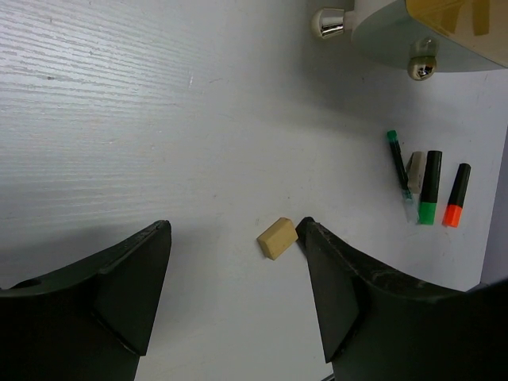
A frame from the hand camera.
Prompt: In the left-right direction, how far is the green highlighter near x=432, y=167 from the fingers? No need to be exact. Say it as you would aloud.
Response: Twenty-six centimetres right

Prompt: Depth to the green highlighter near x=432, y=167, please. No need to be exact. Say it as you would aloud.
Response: Forty-three centimetres

